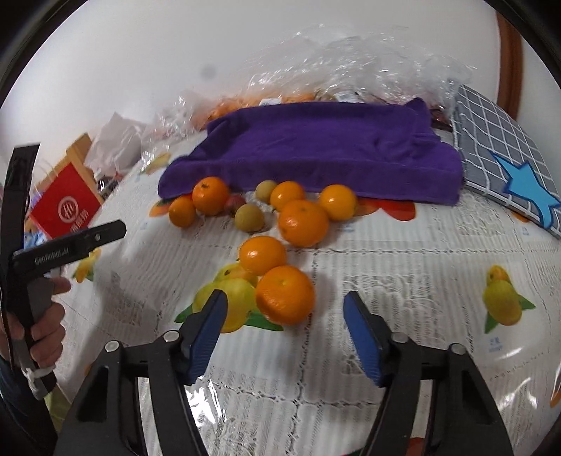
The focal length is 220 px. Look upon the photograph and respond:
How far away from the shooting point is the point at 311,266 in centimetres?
17.1

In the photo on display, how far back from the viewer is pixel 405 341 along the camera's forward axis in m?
0.068

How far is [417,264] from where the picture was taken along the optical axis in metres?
0.153

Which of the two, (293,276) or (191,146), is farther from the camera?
(191,146)

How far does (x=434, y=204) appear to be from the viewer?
0.610 feet

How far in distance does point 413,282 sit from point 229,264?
0.506ft

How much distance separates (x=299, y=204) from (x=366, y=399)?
15.2cm

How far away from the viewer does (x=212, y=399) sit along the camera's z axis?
113 millimetres

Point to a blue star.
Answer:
[528,182]

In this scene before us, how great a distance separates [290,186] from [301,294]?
0.347 feet

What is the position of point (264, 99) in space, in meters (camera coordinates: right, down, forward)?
(-0.045, -0.300, 0.396)

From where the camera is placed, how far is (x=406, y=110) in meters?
0.277

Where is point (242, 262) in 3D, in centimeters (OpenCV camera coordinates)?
(-3.2, 1.8, 16.0)

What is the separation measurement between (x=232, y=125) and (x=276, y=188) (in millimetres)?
223

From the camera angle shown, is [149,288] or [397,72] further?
[397,72]

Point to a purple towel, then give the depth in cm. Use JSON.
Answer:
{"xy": [315, 151], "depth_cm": 27.2}

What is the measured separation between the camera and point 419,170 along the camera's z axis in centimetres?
17.3

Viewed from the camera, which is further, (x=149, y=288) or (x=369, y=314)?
(x=149, y=288)

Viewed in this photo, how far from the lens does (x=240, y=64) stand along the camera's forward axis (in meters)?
0.402
